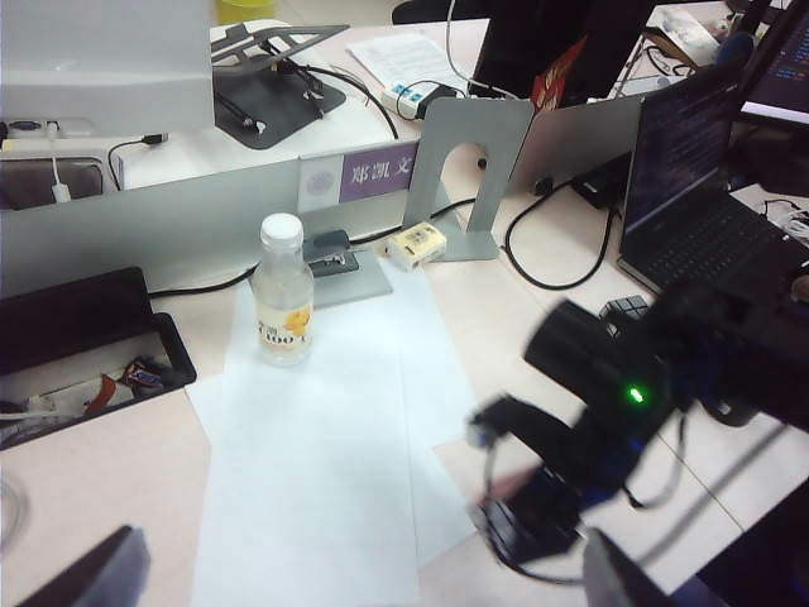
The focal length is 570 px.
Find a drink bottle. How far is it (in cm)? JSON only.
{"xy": [283, 291], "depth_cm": 60.9}
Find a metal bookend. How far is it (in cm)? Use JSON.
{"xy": [468, 158], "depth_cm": 106.9}
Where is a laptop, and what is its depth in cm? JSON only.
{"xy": [695, 190], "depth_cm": 105.6}
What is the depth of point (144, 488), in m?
0.58
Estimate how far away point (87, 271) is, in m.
0.67
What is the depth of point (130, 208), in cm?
63.3
